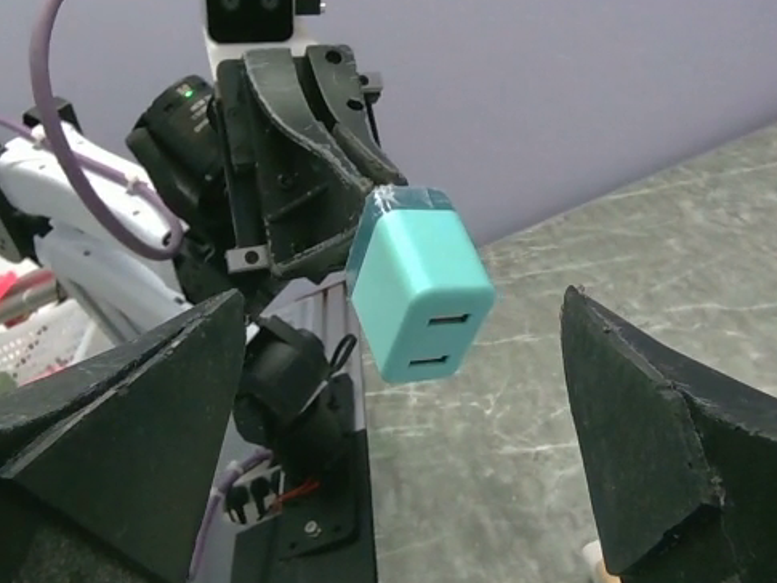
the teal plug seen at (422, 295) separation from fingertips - 0.01 meters.
